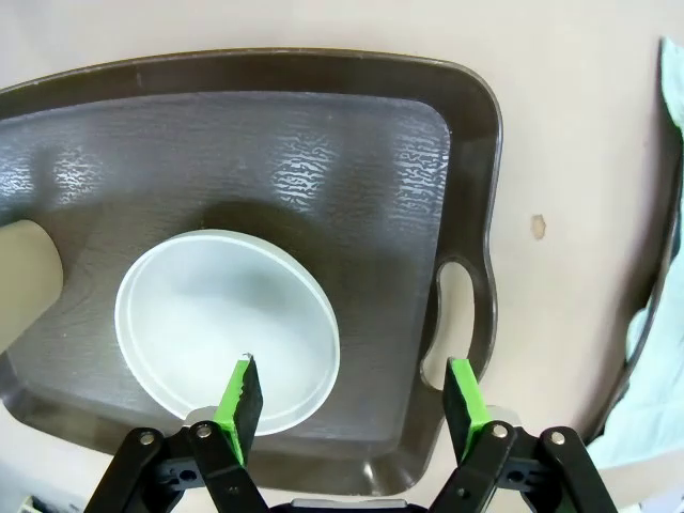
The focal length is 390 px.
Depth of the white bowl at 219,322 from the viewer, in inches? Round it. 9
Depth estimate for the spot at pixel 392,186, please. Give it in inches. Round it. 8
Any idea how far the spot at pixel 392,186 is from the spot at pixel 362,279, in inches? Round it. 2
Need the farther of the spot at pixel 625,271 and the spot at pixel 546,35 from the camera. spot at pixel 625,271
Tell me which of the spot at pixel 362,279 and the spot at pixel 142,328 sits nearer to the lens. spot at pixel 142,328
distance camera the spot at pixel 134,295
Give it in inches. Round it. 7
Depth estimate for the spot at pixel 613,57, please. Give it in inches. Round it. 7
